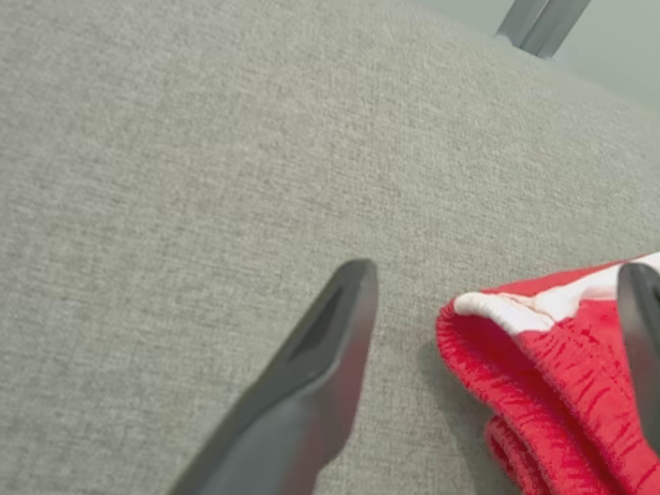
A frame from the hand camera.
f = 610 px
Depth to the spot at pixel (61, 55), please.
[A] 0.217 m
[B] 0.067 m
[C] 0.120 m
A
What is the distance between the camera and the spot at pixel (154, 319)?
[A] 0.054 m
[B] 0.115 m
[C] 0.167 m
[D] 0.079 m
C
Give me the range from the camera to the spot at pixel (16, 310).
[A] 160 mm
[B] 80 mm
A
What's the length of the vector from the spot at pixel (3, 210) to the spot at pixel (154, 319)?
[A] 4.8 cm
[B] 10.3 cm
A
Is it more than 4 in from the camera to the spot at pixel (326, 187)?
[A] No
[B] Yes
B
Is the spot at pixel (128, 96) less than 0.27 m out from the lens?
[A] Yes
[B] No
A
